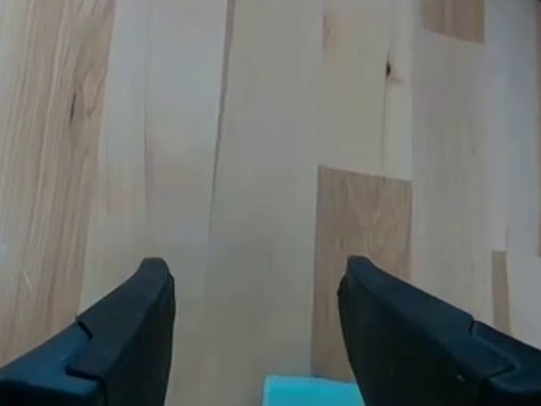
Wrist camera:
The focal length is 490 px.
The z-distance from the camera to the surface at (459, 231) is 22.8 centimeters.
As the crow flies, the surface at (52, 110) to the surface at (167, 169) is 4.5 centimeters.
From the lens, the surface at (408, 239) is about 21.6 centimeters away.
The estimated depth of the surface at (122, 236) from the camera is 16.6 centimeters.
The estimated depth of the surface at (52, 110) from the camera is 16.2 centimeters.
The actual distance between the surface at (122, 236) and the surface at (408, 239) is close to 11.9 centimeters.
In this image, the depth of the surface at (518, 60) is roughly 26.1 centimeters.
